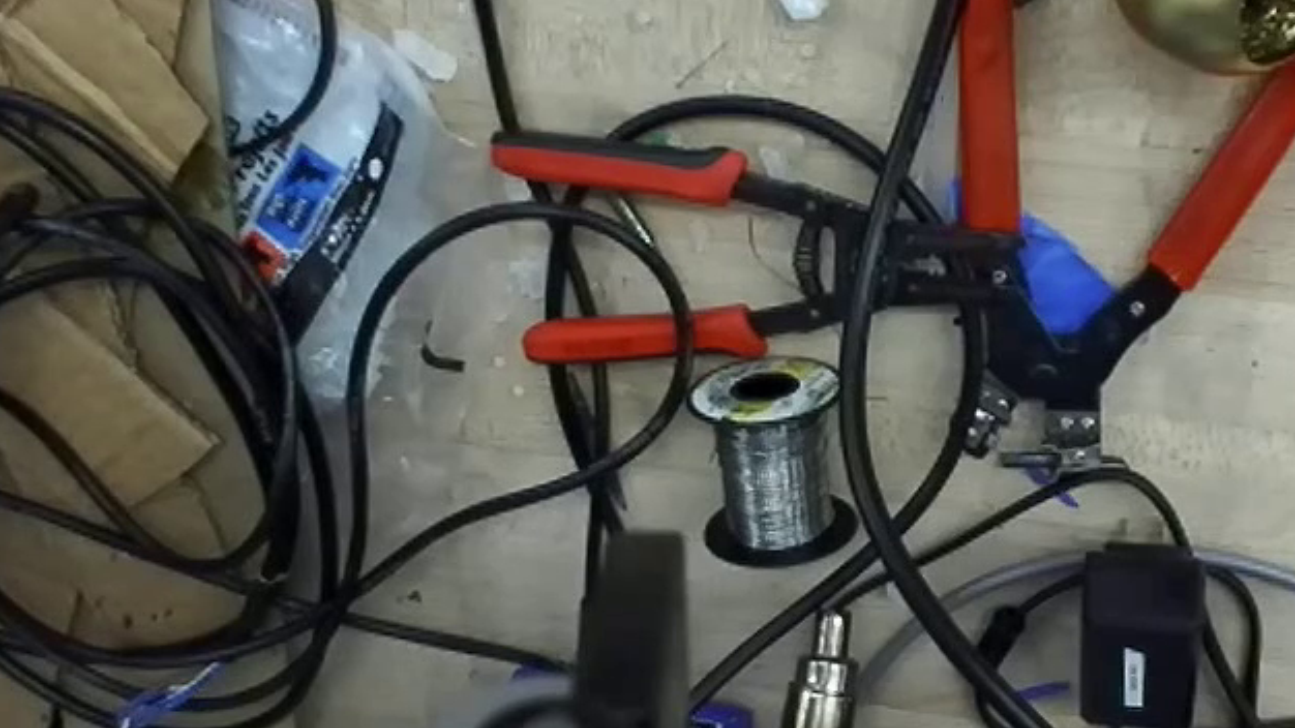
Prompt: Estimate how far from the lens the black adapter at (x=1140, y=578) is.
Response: About 19.5 in from the camera.

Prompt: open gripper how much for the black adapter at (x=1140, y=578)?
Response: I'd put it at 1.5 in.

